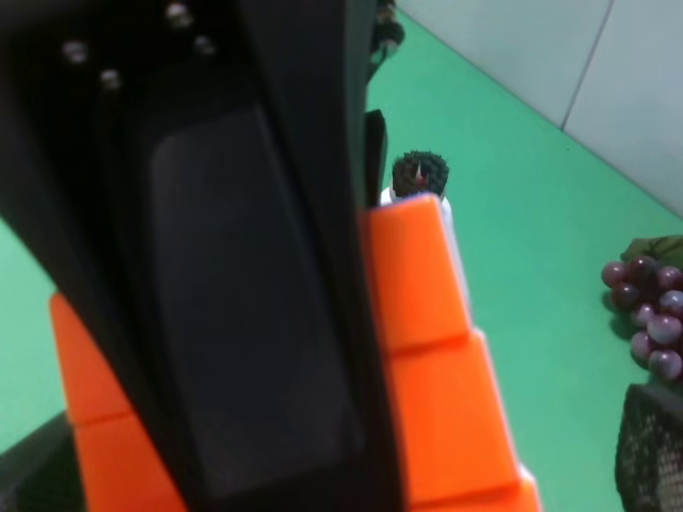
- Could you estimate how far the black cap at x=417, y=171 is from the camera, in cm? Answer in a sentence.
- The black cap at x=417, y=171 has a depth from the camera of 27.3 centimeters.
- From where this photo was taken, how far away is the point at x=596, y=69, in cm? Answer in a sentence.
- From the viewpoint of this photo, the point at x=596, y=69 is 45.1 centimeters away.
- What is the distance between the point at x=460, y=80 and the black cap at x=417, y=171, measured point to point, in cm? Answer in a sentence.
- The straight-line distance between the point at x=460, y=80 and the black cap at x=417, y=171 is 29.3 centimeters.
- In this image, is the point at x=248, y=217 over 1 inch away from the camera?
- yes
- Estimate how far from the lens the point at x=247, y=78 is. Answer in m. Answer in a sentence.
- The point at x=247, y=78 is at a depth of 0.069 meters.
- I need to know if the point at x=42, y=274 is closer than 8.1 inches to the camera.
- no
